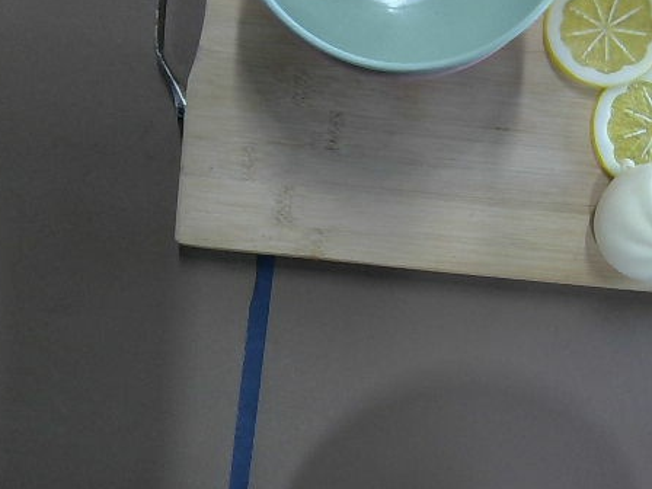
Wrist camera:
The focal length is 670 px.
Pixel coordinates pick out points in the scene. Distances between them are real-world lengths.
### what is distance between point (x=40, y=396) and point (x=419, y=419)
192 mm

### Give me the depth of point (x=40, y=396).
342 mm

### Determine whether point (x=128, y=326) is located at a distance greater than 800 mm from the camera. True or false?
false

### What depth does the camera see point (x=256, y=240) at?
328 mm

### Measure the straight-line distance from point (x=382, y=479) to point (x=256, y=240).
140 mm

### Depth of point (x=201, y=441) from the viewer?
345 mm

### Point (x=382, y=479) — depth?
348 mm

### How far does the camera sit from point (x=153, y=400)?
343 mm

